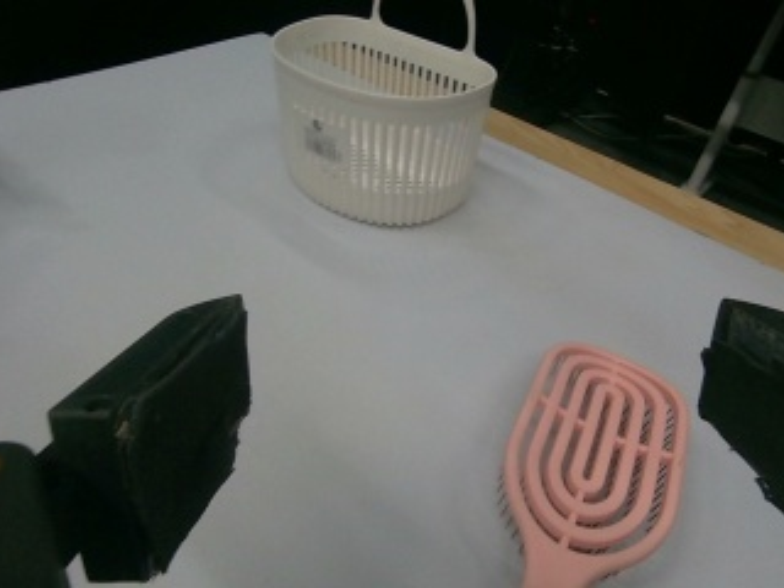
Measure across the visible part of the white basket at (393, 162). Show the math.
Actual size ≈ 14.1 cm
Edge pixels: (283, 123), (487, 103)
Size in the image = sqrt((487 - 283)^2 + (123 - 103)^2) = 205 px
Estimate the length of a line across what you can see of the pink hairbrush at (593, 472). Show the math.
Actual size ≈ 7.3 cm
Edge pixels: (505, 456), (679, 488)
Size in the image = sqrt((679 - 505)^2 + (488 - 456)^2) = 177 px
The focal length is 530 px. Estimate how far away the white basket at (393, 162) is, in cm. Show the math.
Depth = focal length * actual size / size in the image = 530 * 14.1 / 205 = 36.5 cm
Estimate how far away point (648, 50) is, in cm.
170.2
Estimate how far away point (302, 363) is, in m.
0.29
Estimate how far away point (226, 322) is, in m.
0.08
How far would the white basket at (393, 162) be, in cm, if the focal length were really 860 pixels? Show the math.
Depth = focal length * actual size / size in the image = 860 * 14.1 / 205 = 59.2 cm
